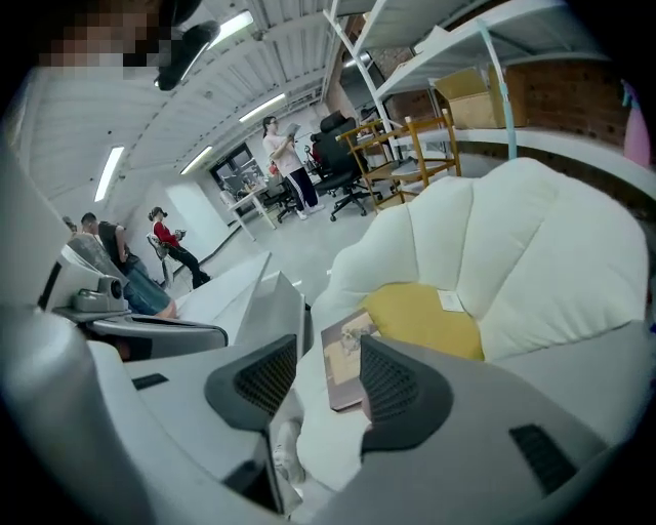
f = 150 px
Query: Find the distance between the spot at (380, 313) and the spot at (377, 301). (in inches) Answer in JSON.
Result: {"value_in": 1.6}
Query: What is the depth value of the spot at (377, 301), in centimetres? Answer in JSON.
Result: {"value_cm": 44.4}
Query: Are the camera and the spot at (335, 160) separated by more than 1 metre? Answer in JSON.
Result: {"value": true}
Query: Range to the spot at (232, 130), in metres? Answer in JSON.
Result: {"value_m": 3.018}
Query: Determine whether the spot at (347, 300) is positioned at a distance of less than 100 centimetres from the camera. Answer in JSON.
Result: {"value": true}
